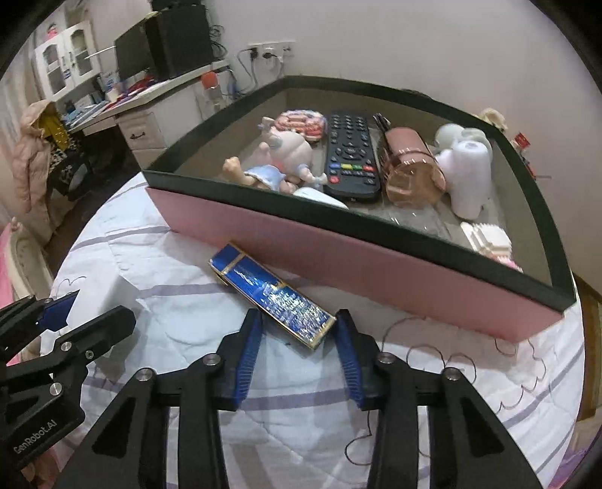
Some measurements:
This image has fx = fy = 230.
How far does the doll seen at (x=285, y=158) lie from the point of view of this shot (m)?
0.153m

How far does the remote seen at (x=349, y=154) lie from the point of view of this shot (m)?
0.179m

How far does the pink box seen at (x=338, y=259) lie from the point of view of this shot (m)?
0.107m

How far does the point at (x=238, y=253) lie from the point of view of this shot (m)?
0.132m

How far does the point at (x=260, y=133) lie from the point of view of this shot (m)?
0.229m

How far does the point at (x=341, y=335) lie from the point of view of this shot (m)?
0.102m

The point at (x=415, y=435) and the point at (x=97, y=249): which one is nearer to the camera?
The point at (x=415, y=435)

